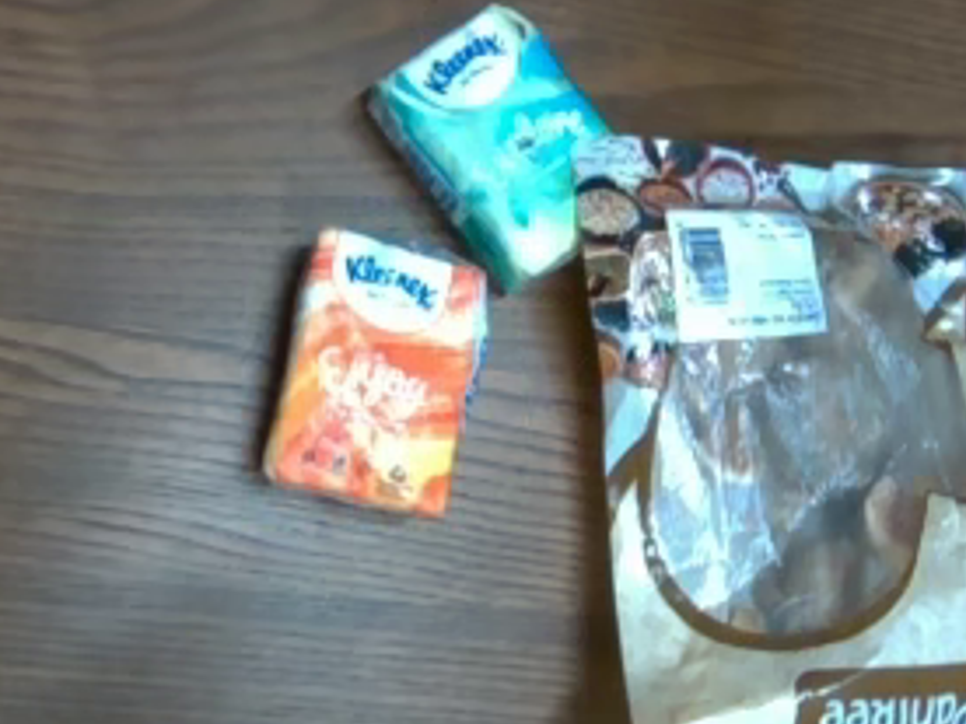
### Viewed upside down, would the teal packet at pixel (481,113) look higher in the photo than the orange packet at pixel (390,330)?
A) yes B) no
B) no

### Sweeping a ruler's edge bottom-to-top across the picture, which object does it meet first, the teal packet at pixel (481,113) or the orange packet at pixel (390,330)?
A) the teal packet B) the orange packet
B) the orange packet

